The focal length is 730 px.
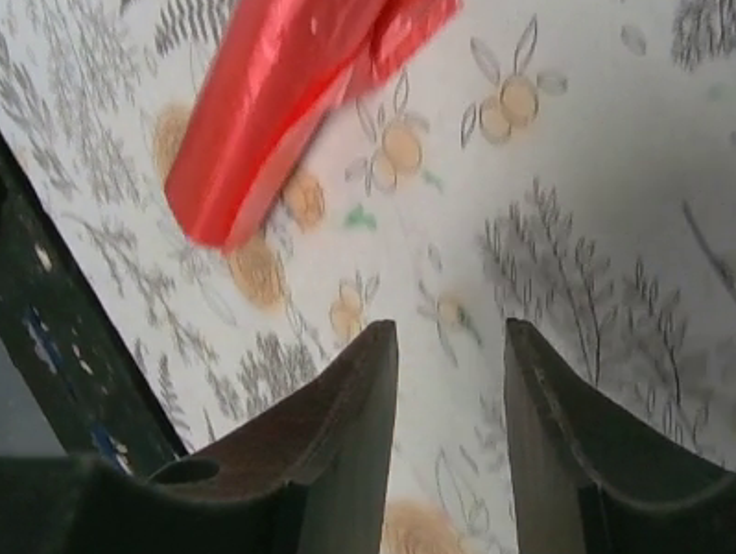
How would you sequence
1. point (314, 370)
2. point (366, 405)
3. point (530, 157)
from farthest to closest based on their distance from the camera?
1. point (314, 370)
2. point (530, 157)
3. point (366, 405)

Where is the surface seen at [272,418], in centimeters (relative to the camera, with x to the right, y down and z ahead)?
(-1.2, 1.8, 9.7)

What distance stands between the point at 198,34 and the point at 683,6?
0.148 meters

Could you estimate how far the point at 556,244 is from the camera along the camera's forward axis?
153mm

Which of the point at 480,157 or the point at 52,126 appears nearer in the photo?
the point at 480,157

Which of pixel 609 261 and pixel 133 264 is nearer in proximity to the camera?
pixel 609 261

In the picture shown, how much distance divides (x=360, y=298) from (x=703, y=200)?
0.104 m

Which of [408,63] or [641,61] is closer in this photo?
[641,61]

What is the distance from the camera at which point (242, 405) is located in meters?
0.275

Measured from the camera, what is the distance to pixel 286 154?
0.619ft

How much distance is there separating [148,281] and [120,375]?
0.276 ft

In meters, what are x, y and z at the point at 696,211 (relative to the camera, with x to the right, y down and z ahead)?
(0.061, -0.012, 0.129)

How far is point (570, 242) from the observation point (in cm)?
15.1

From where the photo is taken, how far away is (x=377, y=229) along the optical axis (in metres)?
0.192

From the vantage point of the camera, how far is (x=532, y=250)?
6.24 inches

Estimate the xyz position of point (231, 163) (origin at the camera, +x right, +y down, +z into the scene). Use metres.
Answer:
(-0.035, -0.030, 0.193)

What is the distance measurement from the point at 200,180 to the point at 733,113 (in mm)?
139

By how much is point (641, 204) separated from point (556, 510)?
3.09 inches

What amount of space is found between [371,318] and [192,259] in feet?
0.289

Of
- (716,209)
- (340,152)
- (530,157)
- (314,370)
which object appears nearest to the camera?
(716,209)

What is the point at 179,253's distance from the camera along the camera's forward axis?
10.67 inches

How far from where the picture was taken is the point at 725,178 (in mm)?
123

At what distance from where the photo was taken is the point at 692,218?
0.130 m
